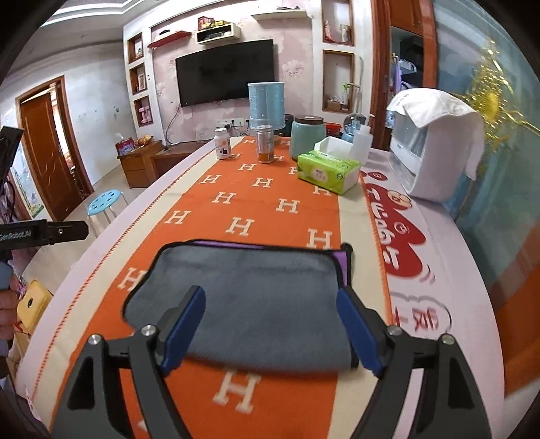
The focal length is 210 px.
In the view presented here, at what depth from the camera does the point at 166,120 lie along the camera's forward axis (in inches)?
80.98

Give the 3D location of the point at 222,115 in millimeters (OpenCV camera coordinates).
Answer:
(-531, -1271, 1958)

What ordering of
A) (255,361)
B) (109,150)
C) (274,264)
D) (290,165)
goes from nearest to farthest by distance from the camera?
1. (255,361)
2. (274,264)
3. (290,165)
4. (109,150)

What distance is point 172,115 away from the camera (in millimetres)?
2010

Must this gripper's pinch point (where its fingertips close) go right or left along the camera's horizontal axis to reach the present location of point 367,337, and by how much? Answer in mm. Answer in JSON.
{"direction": "right", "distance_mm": 39}

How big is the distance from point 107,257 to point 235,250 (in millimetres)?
283

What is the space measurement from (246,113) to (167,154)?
96.9 cm

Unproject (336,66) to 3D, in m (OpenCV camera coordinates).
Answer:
(0.616, -1.546, 1.387)

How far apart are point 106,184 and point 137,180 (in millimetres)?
985

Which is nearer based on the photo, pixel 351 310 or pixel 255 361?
pixel 351 310

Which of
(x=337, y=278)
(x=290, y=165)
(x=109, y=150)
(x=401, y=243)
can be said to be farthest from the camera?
(x=109, y=150)

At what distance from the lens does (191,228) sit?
15.14 inches

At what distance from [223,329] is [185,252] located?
15.6cm

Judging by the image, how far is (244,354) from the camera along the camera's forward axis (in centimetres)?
19.1

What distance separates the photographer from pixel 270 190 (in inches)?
18.76

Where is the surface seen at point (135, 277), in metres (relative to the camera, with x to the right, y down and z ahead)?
(-0.232, 0.076, 0.293)

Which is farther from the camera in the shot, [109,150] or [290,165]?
[109,150]

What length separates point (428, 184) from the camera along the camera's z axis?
40.1cm

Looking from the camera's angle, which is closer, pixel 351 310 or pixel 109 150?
pixel 351 310

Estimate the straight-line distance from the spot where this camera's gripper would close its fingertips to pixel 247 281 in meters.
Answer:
0.156

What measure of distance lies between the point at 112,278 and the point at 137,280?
0.218ft

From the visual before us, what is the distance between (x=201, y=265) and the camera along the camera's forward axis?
302 millimetres

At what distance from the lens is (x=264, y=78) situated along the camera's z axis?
1579mm

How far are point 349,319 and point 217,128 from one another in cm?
239.6

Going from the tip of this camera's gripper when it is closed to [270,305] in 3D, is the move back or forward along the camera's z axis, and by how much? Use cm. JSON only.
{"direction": "forward", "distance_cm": 11.7}

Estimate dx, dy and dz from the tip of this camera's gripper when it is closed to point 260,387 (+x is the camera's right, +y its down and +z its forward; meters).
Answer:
(-0.012, 0.131, 0.049)

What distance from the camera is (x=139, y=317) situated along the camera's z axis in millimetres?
207
